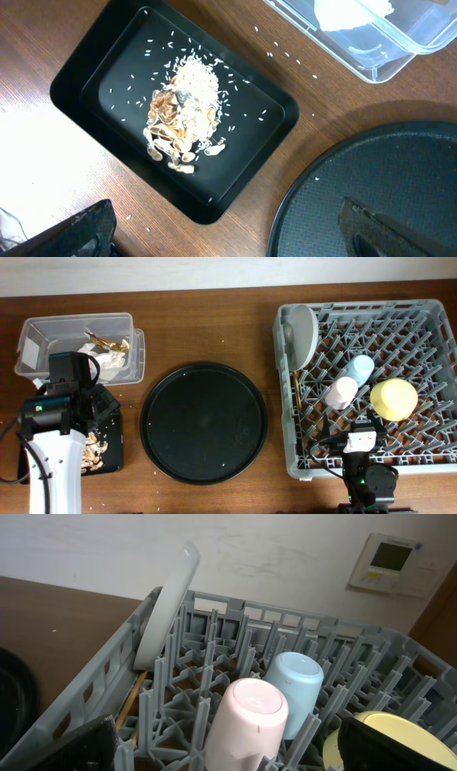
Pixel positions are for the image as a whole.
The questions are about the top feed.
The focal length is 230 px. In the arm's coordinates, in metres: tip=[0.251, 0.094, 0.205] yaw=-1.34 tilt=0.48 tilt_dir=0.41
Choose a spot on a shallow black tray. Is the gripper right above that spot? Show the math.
Shallow black tray: pixel (86, 93)
Spot straight below the gripper: (242, 157)
Gap right in the picture ≈ -0.223 m
Gap up in the picture ≈ 0.085 m
Picture right, in the arm's axes = (cos(yaw), sin(yaw)) = (cos(-1.34), sin(-1.34)) = (0.229, -0.973)
Picture up, in the arm's axes = (-sin(yaw), cos(yaw)) = (0.973, 0.229)
Move = gap right × picture right + gap up × picture up = -0.223 × (0.229, -0.973) + 0.085 × (0.973, 0.229) = (0.032, 0.236) m
Target = tip + move = (0.251, 0.094) + (0.032, 0.236) = (0.283, 0.330) m
Length of the move = √(0.032² + 0.236²) = 0.238 m
Lined up (within 0.02 m)? 0.238 ≥ 0.02, so no
